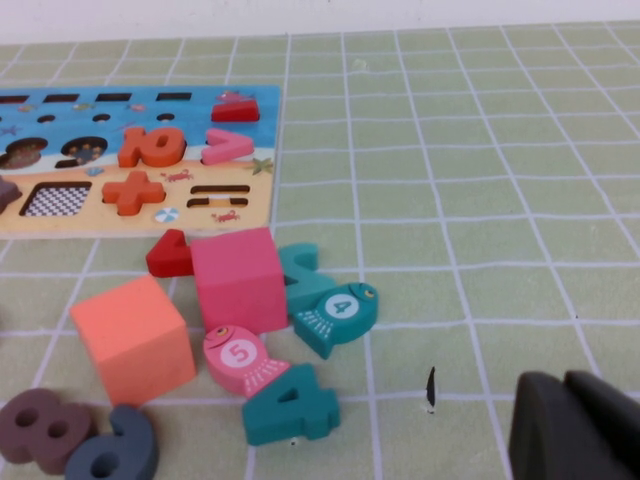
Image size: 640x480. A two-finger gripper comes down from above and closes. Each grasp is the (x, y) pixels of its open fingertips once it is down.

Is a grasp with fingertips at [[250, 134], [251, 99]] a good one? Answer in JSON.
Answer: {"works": true}

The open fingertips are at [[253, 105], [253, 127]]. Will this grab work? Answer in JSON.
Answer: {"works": true}

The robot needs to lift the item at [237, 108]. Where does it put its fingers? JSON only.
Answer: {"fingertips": [[195, 117], [276, 115]]}

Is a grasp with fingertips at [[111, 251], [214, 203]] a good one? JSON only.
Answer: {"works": false, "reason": "misses"}

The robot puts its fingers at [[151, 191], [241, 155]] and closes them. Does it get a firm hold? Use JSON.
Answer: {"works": false, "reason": "finger_hits_object"}

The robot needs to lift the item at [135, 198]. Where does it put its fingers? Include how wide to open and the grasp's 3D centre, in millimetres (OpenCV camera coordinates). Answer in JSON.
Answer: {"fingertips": [[95, 218], [173, 182]], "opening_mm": 53, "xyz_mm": [-106, -29, 366]}

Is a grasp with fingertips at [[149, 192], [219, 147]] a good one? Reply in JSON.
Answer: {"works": false, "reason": "slips"}

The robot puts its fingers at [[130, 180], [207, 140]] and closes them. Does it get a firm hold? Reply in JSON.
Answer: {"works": false, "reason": "slips"}

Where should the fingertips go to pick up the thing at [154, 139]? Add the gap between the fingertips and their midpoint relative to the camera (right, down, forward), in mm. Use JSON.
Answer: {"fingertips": [[106, 152], [202, 153]], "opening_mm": 64, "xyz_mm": [-106, -63, 407]}

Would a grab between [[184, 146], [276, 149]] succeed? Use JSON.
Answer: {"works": false, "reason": "blocked"}

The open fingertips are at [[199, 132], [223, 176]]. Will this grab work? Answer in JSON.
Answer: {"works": true}

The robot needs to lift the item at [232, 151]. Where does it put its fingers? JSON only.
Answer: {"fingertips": [[189, 178], [257, 135]]}

